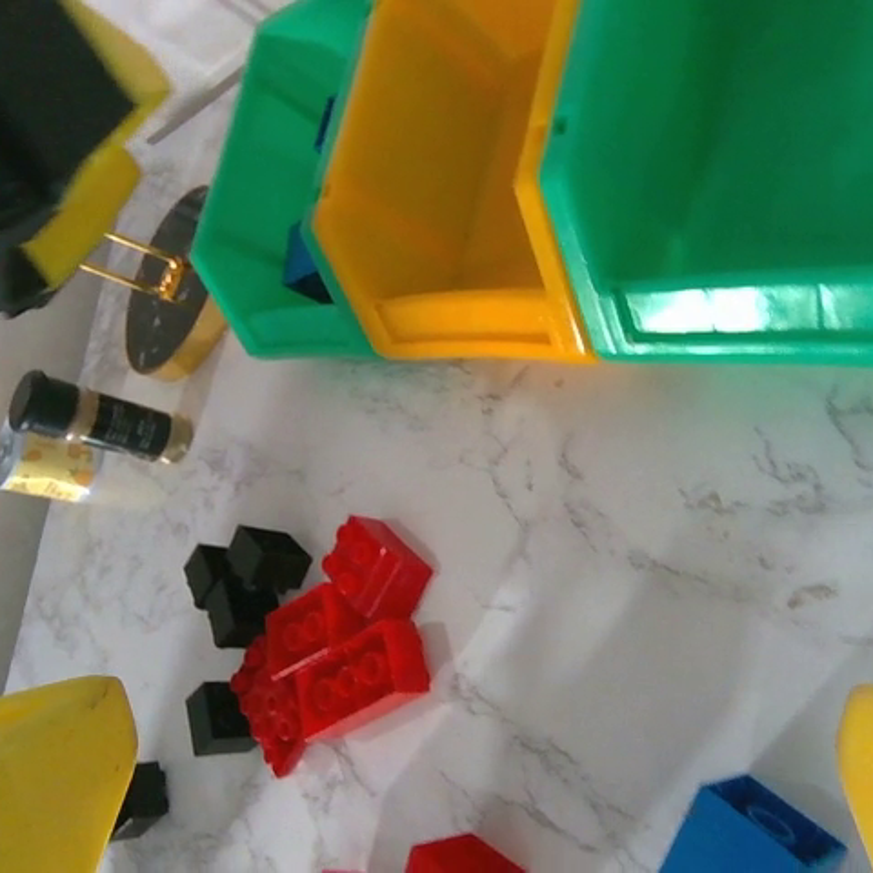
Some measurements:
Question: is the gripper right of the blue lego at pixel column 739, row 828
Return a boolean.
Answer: false

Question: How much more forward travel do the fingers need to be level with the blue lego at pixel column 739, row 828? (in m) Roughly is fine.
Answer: approx. 0.06 metres

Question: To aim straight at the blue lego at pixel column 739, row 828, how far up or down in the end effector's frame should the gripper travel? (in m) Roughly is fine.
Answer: down: 0.09 metres

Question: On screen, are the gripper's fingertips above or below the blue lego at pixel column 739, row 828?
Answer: above

